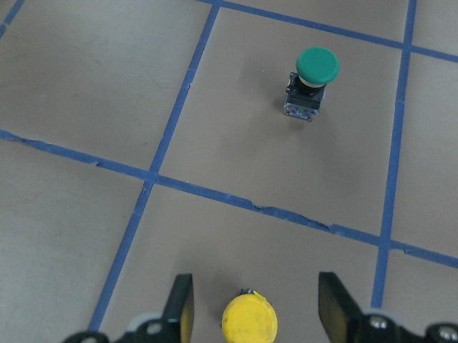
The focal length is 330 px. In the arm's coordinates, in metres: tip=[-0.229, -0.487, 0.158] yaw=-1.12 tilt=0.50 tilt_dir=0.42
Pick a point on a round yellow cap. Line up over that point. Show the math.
Round yellow cap: at (248, 316)
Where the gripper would land: (246, 296)
Gap right in the picture ≈ 0.001 m
Gap up in the picture ≈ -0.013 m
Picture right, in the arm's axes = (cos(yaw), sin(yaw)) = (cos(-1.12), sin(-1.12)) = (0.436, -0.900)
Picture up, in the arm's axes = (-sin(yaw), cos(yaw)) = (0.900, 0.436)
Move = gap right × picture right + gap up × picture up = 0.001 × (0.436, -0.900) + (-0.013) × (0.900, 0.436) = (-0.011, -0.007) m
Target = tip + move = (-0.229, -0.487) + (-0.011, -0.007) = (-0.240, -0.494) m
Length of the move = √((-0.011)² + (-0.007)²) = 0.013 m
Lined up to begin with (within 0.02 m)? 0.013 < 0.02, so yes
